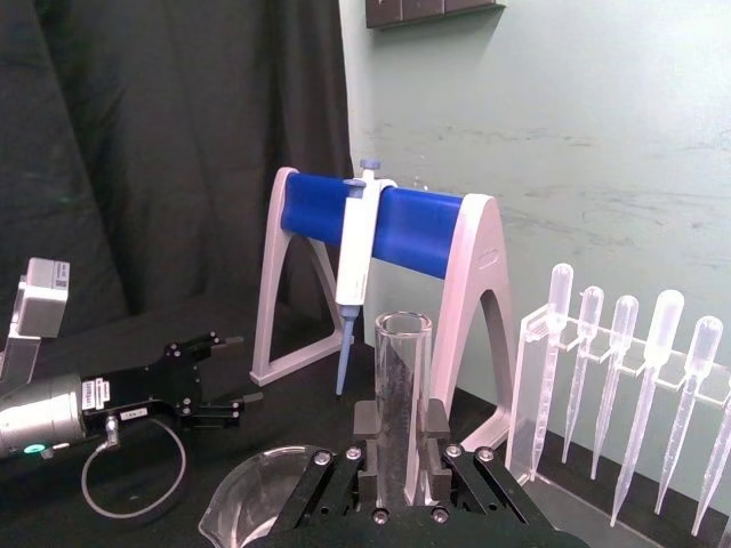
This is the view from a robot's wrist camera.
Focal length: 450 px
Input: So which is further, the point at <322, 343> or the point at <295, 225>?
Output: the point at <322, 343>
Input: The point at <439, 32> vs the point at <45, 279>: is the first one farther from the camera? Write 1 for yes and 0 for no.
Output: 1
Input: The point at <667, 401> vs the point at <340, 281>: is the first one nearer the camera? Write 1 for yes and 0 for no.
Output: 0
Input: how far away is the point at <295, 225> from the point at <439, 32>
Give it in cm.
Output: 45.6cm
